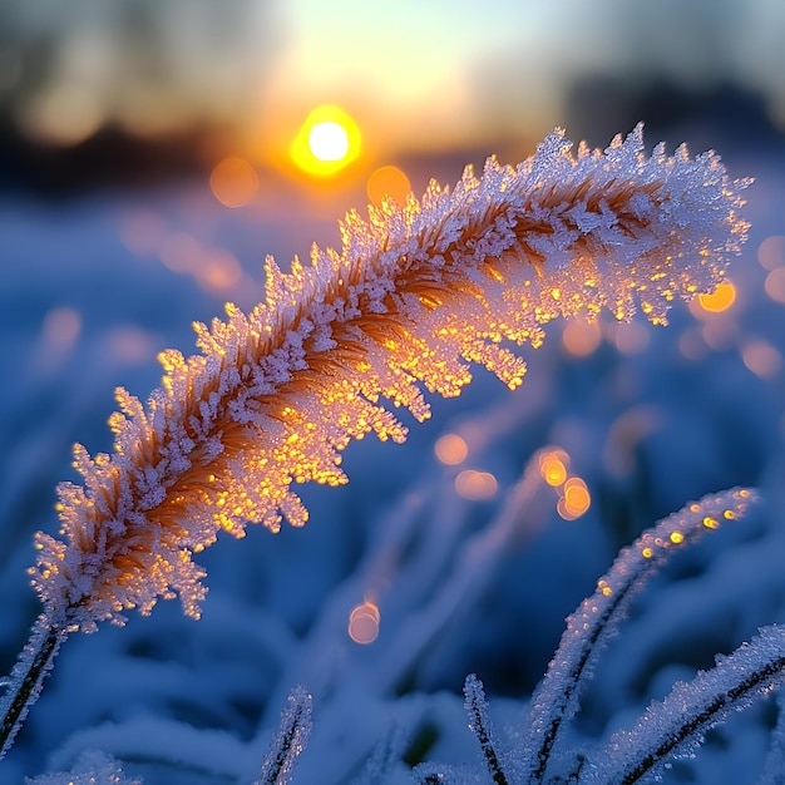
- gripper aperture needed for the frozen grass blade at x=611, y=616 (centimeters)?
- 0.5 cm
- Estimate the distance between the camera and the frozen grass blade at x=611, y=616.
A) 43.1 cm B) 24.8 cm C) 14.3 cm
- C
